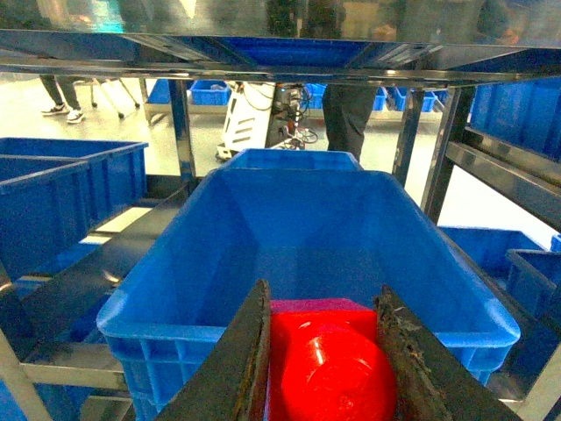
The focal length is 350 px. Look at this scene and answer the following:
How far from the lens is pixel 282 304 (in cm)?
9.5

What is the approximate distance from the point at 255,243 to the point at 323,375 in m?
0.632

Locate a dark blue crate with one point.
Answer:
(307, 228)

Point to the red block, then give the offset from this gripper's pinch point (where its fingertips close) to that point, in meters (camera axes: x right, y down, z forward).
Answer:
[329, 360], offset (0.000, 0.007, -0.027)

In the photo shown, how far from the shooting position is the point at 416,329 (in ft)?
0.250

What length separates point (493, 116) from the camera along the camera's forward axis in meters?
0.918

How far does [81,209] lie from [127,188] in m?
0.263

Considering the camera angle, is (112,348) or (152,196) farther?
(152,196)

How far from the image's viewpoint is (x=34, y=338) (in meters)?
0.461

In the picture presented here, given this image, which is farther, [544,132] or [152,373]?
[544,132]

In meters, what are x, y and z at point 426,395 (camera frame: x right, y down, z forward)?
(0.025, 0.032, 0.063)

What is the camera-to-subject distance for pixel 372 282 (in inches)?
23.43

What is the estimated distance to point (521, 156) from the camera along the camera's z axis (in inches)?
27.96

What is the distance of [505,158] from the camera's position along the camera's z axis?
77.0cm

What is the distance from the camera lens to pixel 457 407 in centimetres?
6.1

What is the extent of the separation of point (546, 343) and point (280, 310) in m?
0.432

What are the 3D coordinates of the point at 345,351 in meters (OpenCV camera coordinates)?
(0.013, 0.028, 0.076)

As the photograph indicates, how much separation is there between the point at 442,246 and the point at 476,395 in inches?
14.03

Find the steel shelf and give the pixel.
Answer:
[264,66]

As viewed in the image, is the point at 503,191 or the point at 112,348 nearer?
the point at 112,348
